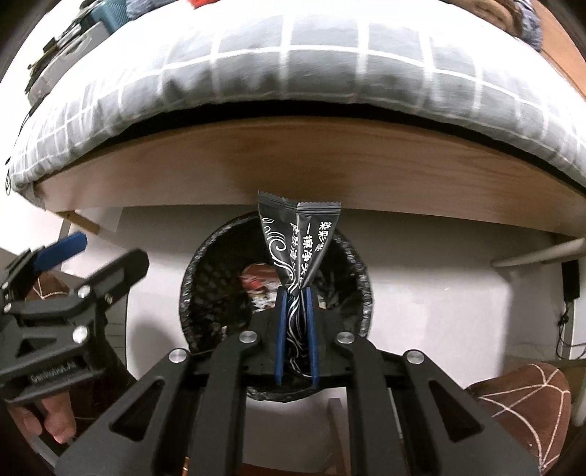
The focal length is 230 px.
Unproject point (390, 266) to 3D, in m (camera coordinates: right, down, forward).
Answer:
(0.238, 0.074, 0.552)

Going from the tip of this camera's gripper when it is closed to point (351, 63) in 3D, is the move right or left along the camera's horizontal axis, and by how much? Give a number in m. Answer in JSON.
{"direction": "right", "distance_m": 0.033}

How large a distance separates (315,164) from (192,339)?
29.5cm

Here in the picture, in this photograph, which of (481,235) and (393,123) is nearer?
(393,123)

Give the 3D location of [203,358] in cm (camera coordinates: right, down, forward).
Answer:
(-3.4, 4.3, 6.8)

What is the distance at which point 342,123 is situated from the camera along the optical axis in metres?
0.179

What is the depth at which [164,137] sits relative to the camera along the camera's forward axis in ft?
0.648

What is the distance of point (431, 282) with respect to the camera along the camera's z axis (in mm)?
529

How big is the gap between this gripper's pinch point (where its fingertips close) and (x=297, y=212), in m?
0.053

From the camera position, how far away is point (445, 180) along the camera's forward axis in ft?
0.746

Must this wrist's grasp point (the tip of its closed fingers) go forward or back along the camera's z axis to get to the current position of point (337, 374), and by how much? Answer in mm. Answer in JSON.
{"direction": "back", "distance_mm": 67}

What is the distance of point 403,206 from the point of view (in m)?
0.306

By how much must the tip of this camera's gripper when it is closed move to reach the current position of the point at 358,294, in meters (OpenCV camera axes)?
(0.082, 0.043, 0.174)

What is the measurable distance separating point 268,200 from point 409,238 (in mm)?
538

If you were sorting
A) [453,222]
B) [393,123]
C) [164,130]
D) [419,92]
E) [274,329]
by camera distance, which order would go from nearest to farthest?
1. [274,329]
2. [419,92]
3. [393,123]
4. [164,130]
5. [453,222]

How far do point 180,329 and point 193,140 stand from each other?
0.548 m

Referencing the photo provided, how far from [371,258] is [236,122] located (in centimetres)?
47.6

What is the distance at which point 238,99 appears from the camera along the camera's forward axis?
5.69 inches

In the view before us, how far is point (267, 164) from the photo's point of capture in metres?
0.248

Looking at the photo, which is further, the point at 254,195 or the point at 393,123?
the point at 254,195

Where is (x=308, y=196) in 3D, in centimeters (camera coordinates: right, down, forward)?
(1.3, -5.8, 31.3)

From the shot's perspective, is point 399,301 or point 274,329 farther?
point 399,301

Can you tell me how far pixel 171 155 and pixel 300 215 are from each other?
0.651ft

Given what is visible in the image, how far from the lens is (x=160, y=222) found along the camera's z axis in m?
0.648

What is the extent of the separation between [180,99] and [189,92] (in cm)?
1.3

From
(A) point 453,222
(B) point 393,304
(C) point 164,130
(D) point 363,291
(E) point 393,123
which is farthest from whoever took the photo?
(A) point 453,222

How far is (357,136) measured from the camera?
19.0 centimetres
